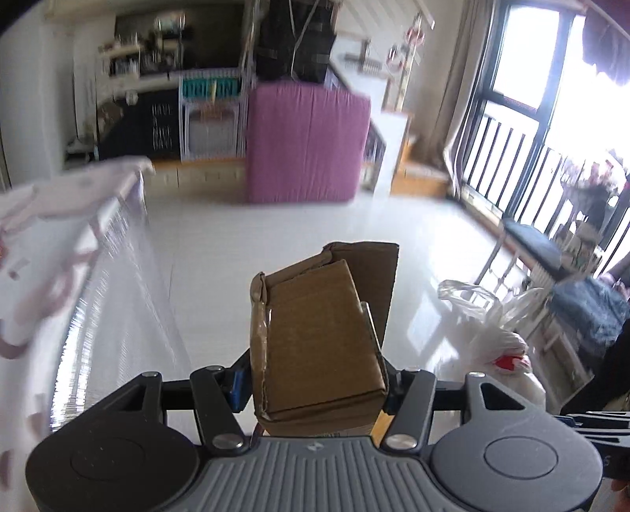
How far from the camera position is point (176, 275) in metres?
1.257

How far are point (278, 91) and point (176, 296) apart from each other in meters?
1.215

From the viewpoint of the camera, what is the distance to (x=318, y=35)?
1272 millimetres

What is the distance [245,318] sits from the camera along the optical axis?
114.2 cm

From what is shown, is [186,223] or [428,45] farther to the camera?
[428,45]

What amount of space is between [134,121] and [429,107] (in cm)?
244.6

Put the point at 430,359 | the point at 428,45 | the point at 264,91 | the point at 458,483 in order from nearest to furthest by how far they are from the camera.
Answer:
1. the point at 458,483
2. the point at 430,359
3. the point at 264,91
4. the point at 428,45

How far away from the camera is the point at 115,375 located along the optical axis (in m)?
0.205

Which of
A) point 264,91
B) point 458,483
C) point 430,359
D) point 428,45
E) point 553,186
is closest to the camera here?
point 458,483

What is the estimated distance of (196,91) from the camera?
1372mm

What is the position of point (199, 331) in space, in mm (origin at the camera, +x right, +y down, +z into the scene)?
(-455, 167, 1054)

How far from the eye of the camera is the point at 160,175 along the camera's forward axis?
1.680m

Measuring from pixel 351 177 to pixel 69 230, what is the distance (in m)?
1.834

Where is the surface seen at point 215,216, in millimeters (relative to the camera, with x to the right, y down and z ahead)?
(-619, -429, 1675)

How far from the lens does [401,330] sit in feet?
3.985

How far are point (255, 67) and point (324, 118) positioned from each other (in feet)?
1.751

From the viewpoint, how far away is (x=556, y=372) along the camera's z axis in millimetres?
1114

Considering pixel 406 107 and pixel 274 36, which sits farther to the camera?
pixel 406 107

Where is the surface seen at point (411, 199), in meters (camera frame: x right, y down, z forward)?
(0.763, -0.730, 2.296)

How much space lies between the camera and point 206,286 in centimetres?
123.3

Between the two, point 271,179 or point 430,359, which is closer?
point 430,359

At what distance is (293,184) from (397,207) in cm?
82.3

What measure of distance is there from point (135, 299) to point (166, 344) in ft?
0.396
